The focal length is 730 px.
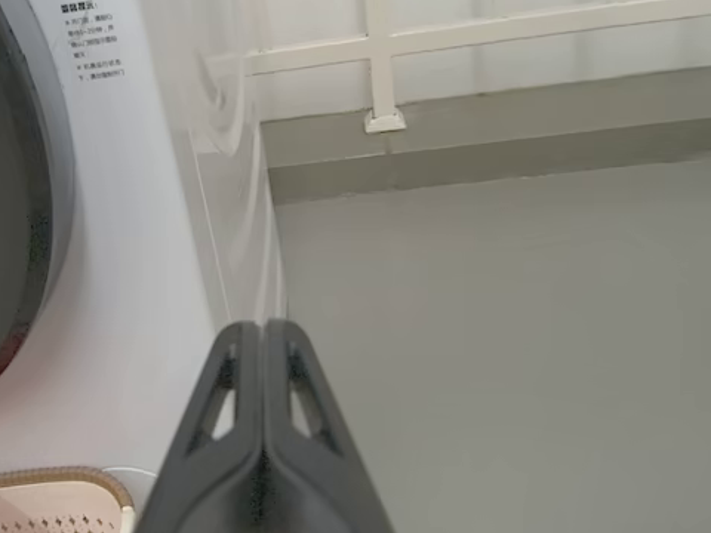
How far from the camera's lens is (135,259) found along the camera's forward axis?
49.8 centimetres

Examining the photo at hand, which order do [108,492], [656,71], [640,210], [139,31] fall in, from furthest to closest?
1. [656,71]
2. [640,210]
3. [108,492]
4. [139,31]

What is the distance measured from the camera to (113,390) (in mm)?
556

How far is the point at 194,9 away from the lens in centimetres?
57.7

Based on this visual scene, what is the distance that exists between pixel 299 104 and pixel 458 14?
34.7 centimetres

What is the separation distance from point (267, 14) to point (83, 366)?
3.298ft

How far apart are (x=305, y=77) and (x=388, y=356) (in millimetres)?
734

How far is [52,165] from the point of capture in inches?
17.08

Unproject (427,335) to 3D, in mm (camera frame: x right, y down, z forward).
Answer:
(92, 93, 997)

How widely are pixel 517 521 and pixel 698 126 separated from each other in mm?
909

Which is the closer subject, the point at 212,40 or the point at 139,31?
the point at 139,31

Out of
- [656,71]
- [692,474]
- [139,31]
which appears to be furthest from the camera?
[656,71]

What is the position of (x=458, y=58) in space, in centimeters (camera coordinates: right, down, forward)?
(20.0, -42.0, 152.8)

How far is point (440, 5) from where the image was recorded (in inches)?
56.53

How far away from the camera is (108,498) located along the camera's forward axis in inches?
22.77

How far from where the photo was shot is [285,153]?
55.29 inches

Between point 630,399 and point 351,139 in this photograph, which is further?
point 351,139

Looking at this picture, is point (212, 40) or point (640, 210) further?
point (640, 210)

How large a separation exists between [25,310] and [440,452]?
0.488 m

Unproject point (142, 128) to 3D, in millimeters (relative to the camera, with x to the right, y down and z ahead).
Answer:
(-136, -89, 451)

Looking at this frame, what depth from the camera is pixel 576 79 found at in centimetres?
156.3

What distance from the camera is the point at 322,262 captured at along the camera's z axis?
1191 millimetres

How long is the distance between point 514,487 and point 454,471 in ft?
0.199
